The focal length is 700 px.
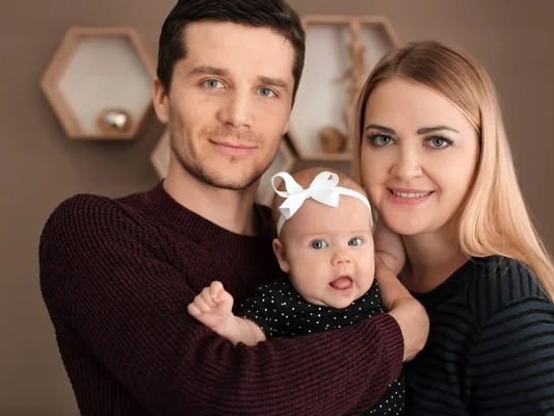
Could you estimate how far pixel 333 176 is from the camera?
1695 mm

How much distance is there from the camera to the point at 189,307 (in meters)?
1.30

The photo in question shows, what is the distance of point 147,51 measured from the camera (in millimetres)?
2963

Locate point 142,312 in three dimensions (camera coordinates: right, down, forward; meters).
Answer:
(-0.25, 0.20, 1.33)

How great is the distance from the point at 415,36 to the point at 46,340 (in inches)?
85.2

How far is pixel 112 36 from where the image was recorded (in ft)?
9.97

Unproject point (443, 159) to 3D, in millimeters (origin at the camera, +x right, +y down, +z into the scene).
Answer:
(396, -115, 1670)

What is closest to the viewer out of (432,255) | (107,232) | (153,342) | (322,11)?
(153,342)

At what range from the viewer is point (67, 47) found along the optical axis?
3007 millimetres

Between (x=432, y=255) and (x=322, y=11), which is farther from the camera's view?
(x=322, y=11)

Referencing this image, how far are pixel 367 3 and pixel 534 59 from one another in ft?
2.51

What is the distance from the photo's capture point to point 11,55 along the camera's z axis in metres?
3.18

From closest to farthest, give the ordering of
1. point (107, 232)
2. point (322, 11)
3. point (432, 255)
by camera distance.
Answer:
point (107, 232) < point (432, 255) < point (322, 11)

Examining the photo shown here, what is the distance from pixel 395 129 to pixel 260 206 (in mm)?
558

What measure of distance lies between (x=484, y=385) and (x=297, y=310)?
0.43 metres

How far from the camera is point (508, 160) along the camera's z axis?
1738 mm

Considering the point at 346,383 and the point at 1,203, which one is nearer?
the point at 346,383

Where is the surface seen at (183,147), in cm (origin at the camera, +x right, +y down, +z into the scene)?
(-25, -16, 185)

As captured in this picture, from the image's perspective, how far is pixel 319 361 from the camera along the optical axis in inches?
52.3

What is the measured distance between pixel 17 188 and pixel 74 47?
0.70 metres

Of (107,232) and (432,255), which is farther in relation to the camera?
(432,255)

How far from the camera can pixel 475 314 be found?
1531 mm

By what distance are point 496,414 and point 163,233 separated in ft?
2.76
